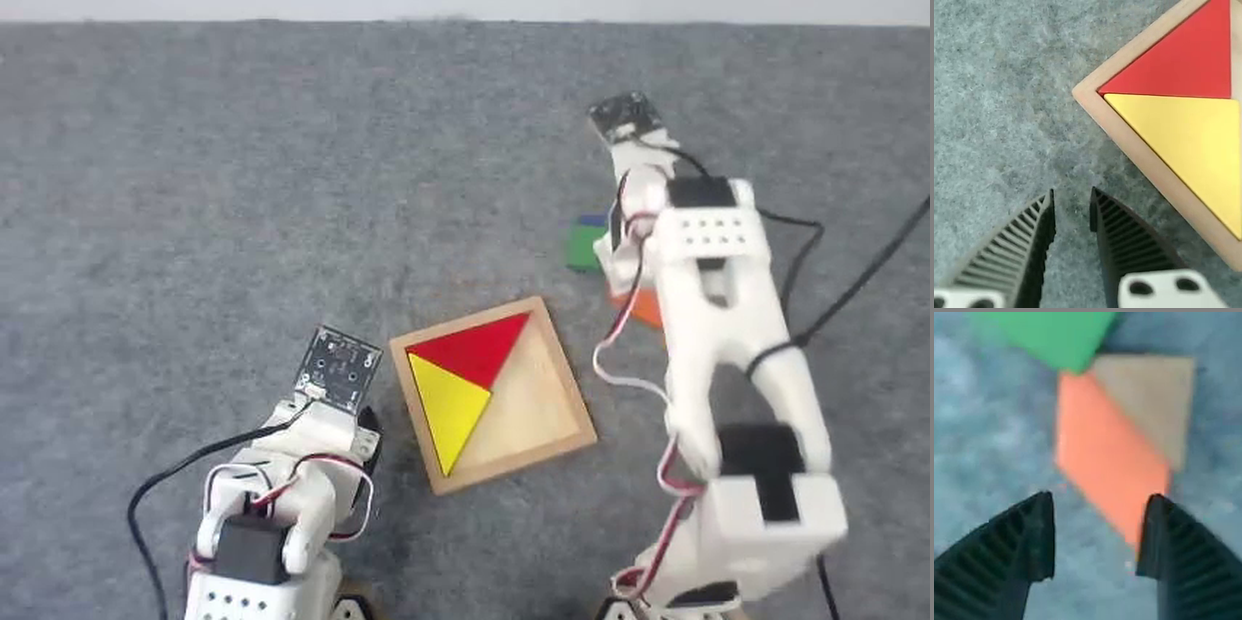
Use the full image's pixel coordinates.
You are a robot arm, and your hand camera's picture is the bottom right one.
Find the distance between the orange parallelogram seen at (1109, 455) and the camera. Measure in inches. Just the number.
6.5
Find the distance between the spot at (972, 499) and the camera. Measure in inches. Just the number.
6.9
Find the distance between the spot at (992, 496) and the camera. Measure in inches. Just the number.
6.9
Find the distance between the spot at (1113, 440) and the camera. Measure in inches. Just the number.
6.5
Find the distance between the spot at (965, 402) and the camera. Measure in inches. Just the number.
6.5
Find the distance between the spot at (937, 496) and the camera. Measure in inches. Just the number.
6.8
